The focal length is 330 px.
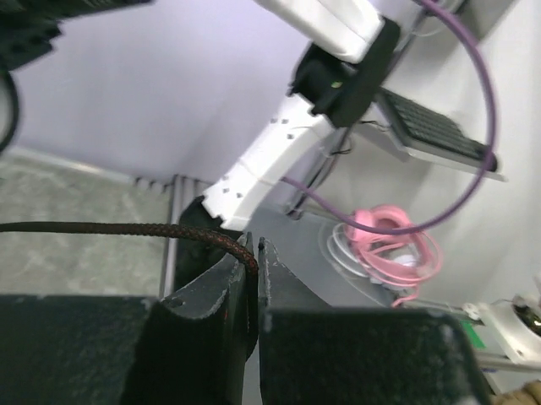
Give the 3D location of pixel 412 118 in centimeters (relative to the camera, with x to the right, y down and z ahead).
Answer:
(26.2, -15.8, 60.1)

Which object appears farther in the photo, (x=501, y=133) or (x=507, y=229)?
(x=507, y=229)

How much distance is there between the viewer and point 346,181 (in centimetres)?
96.1

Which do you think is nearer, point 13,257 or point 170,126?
point 13,257

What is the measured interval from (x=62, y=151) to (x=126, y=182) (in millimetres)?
143

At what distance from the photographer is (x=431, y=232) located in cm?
118.7

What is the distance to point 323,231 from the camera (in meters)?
0.85

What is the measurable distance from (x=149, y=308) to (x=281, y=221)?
30.33 inches

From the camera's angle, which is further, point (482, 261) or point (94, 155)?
point (482, 261)

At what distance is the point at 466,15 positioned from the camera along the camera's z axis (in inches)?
24.46

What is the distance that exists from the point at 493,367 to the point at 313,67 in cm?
75.5

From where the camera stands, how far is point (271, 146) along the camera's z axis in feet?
1.39

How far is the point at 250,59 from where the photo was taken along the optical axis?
24.89 inches

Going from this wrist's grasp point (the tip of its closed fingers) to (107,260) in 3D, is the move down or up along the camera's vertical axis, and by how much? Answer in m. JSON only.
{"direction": "down", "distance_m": 0.068}

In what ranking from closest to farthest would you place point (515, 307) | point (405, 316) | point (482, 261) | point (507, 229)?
point (405, 316) → point (515, 307) → point (507, 229) → point (482, 261)

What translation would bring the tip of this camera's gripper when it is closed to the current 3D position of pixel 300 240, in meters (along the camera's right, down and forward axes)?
(0.079, 0.067, 0.628)

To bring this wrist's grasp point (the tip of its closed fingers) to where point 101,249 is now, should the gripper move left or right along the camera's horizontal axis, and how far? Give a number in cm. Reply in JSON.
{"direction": "left", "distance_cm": 25.9}

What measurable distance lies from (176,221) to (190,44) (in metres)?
0.33

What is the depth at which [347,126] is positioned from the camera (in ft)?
1.38

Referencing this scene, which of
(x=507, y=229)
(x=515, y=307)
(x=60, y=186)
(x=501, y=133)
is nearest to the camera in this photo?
(x=60, y=186)

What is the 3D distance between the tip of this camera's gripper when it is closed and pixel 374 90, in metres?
0.32

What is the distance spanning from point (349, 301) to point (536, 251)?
3.937 feet

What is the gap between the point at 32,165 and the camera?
0.59m

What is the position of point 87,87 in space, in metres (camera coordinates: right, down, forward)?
(-0.338, -0.218, 0.609)

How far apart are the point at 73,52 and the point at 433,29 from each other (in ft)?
2.42

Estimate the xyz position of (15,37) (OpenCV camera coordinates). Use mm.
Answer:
(-176, -116, 227)

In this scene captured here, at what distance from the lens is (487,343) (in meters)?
0.79
